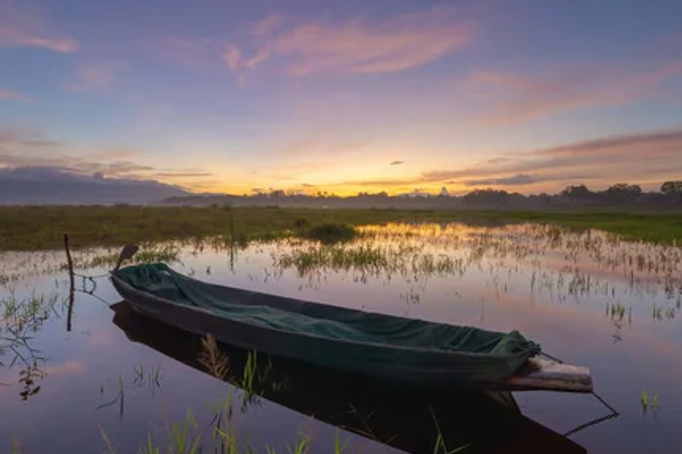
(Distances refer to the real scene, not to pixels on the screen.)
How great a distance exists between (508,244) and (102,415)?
21.4 m

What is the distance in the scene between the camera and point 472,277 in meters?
14.5

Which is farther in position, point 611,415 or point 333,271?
point 333,271

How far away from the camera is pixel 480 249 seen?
70.5ft

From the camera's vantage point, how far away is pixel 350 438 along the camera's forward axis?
5413 millimetres

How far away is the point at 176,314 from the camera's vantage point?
8.76 meters

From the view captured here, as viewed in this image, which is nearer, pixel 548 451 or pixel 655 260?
pixel 548 451

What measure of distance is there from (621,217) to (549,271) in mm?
41531

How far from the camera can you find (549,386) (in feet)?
16.3

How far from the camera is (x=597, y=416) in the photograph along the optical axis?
573 cm

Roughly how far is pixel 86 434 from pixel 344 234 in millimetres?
22026

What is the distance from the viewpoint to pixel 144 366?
781 centimetres

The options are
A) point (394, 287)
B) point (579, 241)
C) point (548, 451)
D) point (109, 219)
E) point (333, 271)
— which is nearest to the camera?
point (548, 451)

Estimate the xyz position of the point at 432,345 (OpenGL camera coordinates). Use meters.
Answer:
(1.40, -1.81, -6.70)

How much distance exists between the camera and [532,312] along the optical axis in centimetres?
1053

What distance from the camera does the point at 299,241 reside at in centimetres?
2519

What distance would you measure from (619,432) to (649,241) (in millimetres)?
22407

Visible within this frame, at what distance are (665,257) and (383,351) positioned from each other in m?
17.2

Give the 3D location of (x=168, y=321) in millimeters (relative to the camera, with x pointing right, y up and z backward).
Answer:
(-3495, -1937, -9123)

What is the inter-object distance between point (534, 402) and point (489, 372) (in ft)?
5.29

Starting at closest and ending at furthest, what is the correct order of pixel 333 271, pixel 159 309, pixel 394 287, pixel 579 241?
1. pixel 159 309
2. pixel 394 287
3. pixel 333 271
4. pixel 579 241

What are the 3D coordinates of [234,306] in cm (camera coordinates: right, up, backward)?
(-225, -170, -953)

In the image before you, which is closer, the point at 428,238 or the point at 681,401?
the point at 681,401
